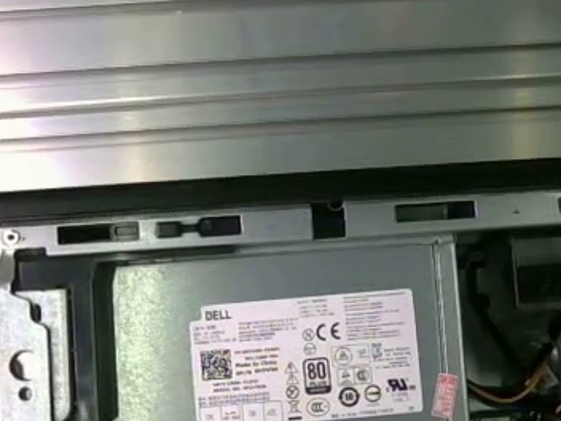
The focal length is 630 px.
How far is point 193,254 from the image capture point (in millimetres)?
216

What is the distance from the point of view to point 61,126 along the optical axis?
391mm

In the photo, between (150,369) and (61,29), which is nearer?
(150,369)

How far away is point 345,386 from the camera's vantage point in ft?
0.686

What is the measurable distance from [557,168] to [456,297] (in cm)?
5.5

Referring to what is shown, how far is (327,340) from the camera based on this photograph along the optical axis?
21.2 centimetres

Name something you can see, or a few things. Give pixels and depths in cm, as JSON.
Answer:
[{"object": "grey power-supply box", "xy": [278, 369], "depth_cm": 21.0}]

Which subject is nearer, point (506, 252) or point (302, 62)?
point (506, 252)

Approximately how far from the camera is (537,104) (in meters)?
0.388

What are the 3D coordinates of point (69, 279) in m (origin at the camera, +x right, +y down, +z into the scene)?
(-0.069, 0.023, 0.206)

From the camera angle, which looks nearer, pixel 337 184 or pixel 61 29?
pixel 337 184

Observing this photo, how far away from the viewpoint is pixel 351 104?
390 mm

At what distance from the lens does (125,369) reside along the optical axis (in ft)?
0.692

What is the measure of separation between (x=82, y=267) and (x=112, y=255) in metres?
0.010

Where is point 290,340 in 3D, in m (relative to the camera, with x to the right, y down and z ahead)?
(0.004, 0.044, 0.212)

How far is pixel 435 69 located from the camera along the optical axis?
15.46 inches

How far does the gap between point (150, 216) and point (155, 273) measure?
0.81 inches

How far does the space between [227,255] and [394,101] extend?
0.692 feet
